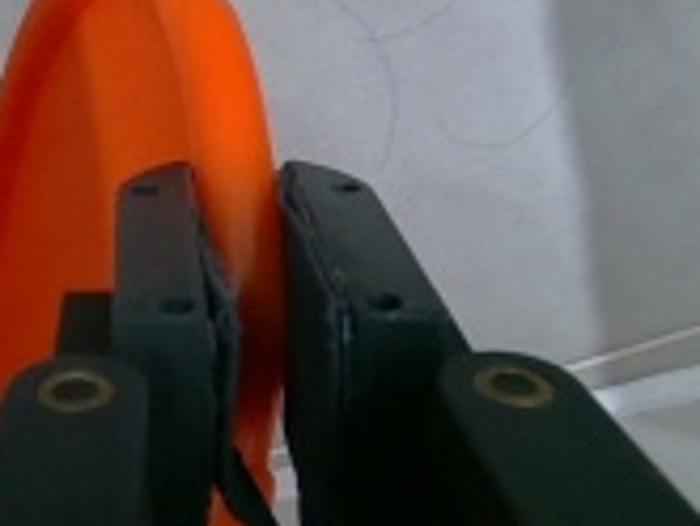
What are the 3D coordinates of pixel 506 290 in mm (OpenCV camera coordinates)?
(48, 8, 316)

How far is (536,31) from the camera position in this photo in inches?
12.08

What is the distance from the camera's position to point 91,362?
0.074m

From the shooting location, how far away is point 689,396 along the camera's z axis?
336mm

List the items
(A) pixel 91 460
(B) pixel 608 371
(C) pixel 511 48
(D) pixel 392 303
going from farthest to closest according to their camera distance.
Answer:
1. (B) pixel 608 371
2. (C) pixel 511 48
3. (D) pixel 392 303
4. (A) pixel 91 460

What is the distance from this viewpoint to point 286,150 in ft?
0.936

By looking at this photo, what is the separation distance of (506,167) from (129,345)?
245 mm

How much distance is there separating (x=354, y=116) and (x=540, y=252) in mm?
77

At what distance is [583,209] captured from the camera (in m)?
0.320

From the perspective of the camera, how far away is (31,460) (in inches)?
2.45

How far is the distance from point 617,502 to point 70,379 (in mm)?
40

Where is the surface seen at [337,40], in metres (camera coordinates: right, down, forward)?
(-0.004, -0.069, 0.286)

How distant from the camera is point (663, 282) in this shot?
33.3cm

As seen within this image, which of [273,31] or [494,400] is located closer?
[494,400]

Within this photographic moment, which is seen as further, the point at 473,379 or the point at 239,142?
the point at 239,142

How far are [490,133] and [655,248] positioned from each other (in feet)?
0.228

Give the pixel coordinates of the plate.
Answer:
(99, 218)

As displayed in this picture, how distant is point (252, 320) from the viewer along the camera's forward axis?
0.098 metres
